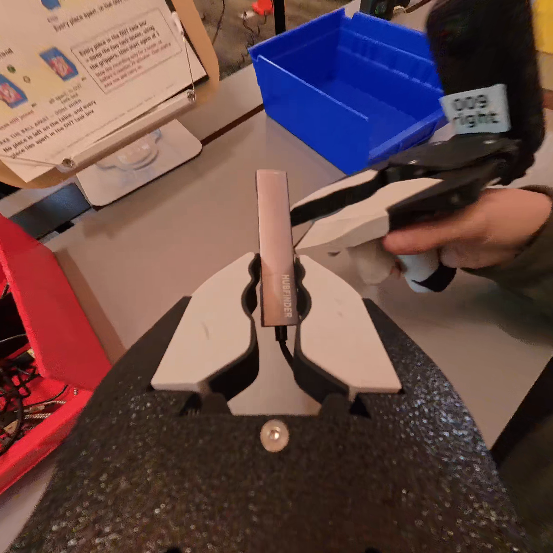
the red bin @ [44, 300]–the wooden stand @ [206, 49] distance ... 40.2 centimeters
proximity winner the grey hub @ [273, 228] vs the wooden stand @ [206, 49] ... The grey hub
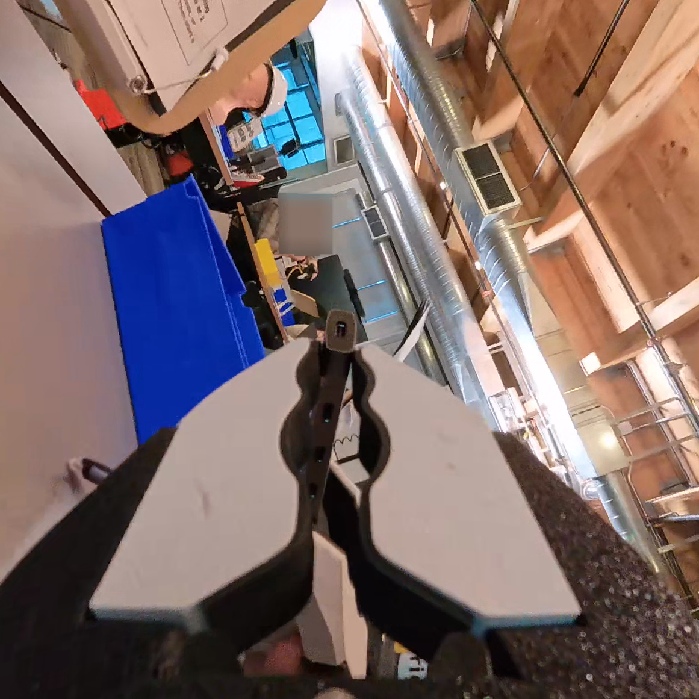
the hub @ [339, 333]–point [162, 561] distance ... 8.6 centimeters
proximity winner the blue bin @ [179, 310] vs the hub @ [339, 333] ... The hub
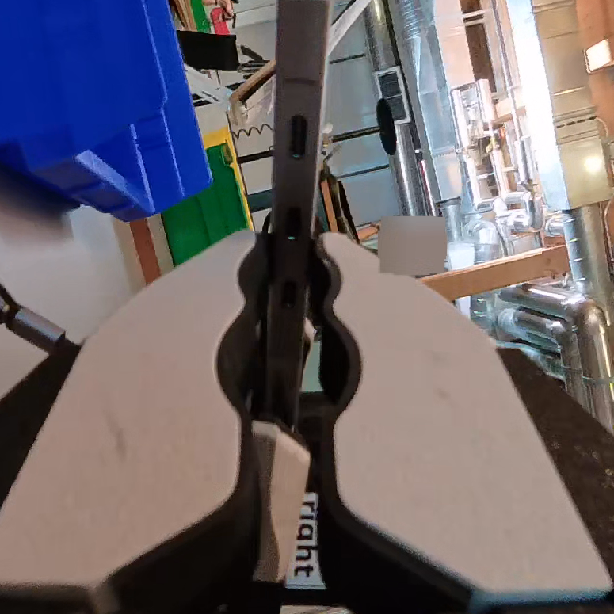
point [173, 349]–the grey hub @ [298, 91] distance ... 4.9 centimeters
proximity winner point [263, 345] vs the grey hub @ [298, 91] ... The grey hub @ [298, 91]
